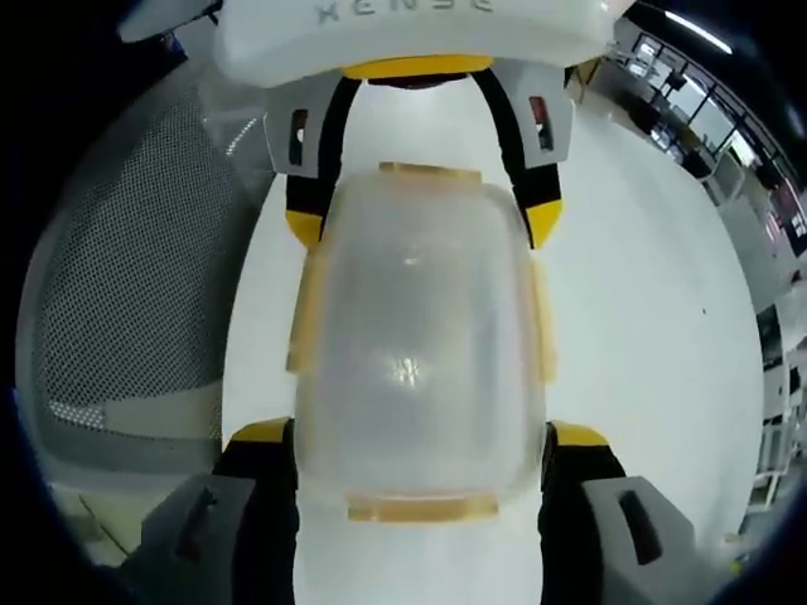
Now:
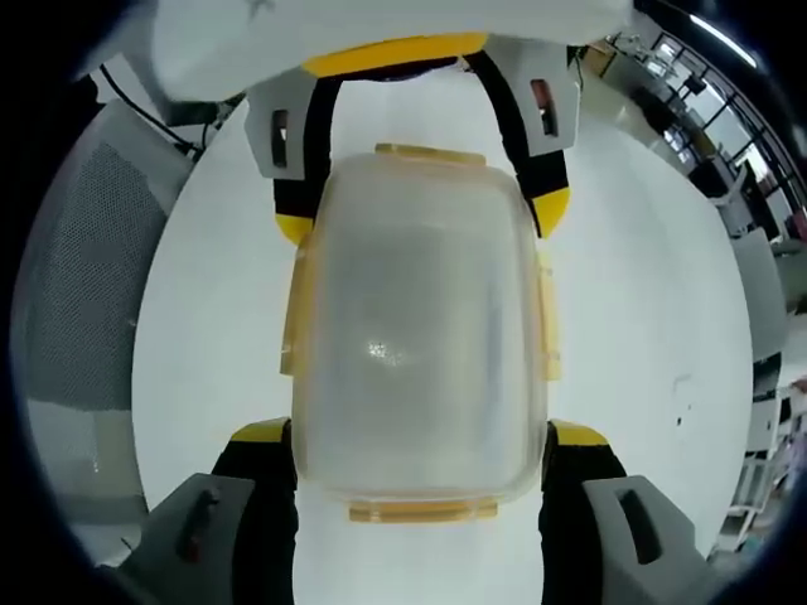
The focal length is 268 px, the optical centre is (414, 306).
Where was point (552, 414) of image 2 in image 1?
[625, 273]
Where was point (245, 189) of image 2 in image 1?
[379, 128]
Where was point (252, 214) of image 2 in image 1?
[396, 142]
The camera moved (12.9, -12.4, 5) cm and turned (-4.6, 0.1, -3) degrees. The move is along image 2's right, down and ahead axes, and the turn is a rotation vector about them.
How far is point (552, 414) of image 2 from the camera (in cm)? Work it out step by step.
Same point in image 1: (625, 273)
Lens distortion: too large to triangulate
Depth ≈ 17.1 cm
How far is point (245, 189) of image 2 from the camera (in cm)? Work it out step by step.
Same point in image 1: (379, 128)
Lens distortion: too large to triangulate
Depth ≈ 19.6 cm
